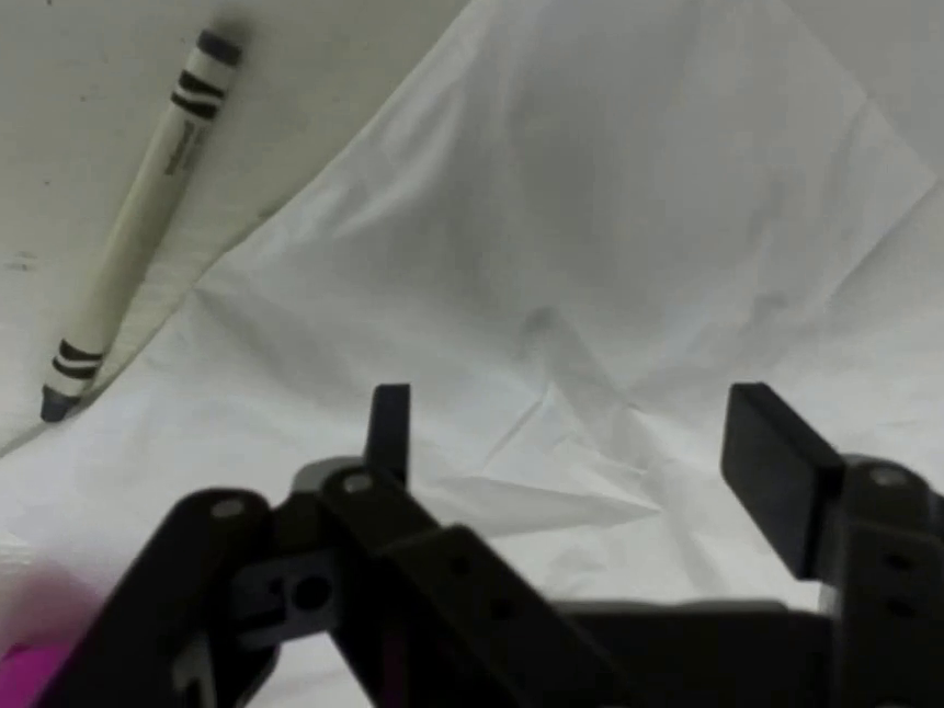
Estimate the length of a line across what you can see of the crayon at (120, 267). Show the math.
True size ~ 8.9 cm
Opposite edges: (52, 421), (223, 38)
Apparent size = sqrt((223 - 52)**2 + (421 - 38)**2) = 419 px
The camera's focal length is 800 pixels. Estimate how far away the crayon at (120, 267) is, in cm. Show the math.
Distance = focal length * true size / apparent size = 800 * 8.9 / 419 = 17.0 cm
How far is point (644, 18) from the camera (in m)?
0.161
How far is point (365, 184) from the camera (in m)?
0.168
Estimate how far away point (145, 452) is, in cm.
18.3
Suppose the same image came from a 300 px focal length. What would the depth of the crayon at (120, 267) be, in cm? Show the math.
Distance = focal length * true size / apparent size = 300 * 8.9 / 419 = 6.4 cm
